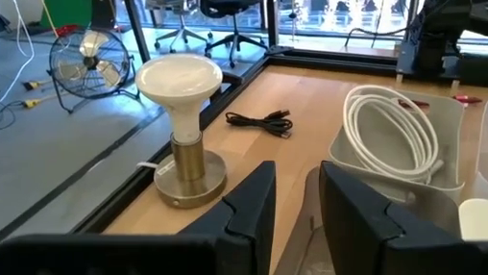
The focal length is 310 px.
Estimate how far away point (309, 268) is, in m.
0.318
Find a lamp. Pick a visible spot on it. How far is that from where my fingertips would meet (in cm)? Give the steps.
Where the fingertips would meet: at (295, 174), depth ≈ 11.0 cm
Lamp: at (178, 78), depth ≈ 33.7 cm
Forward = object depth - fingertip depth = 33.7 - 11.0 = 22.7 cm
Right of the fingertips ≈ -10.6 cm
Down from the fingertips ≈ -6.5 cm
Total distance = sqrt(forward^2 + right^2 + down^2) = sqrt(22.7^2 + (-10.6)^2 + (-6.5)^2) = 25.9 cm
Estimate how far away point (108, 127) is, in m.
2.230
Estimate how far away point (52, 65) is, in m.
2.368
